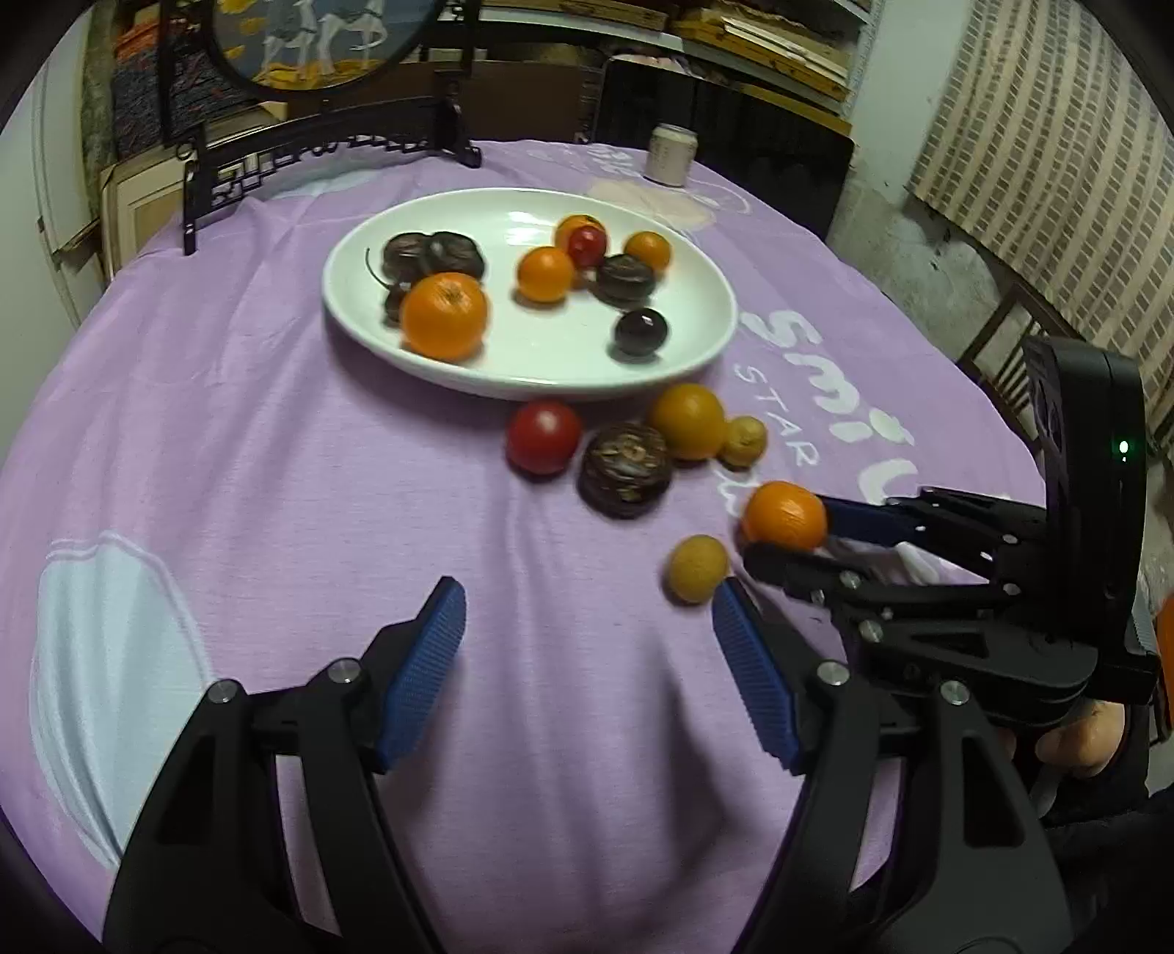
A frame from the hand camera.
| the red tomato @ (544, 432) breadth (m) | 0.028 |
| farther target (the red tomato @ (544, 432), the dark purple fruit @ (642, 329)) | dark purple fruit |
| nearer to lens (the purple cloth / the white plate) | purple cloth |
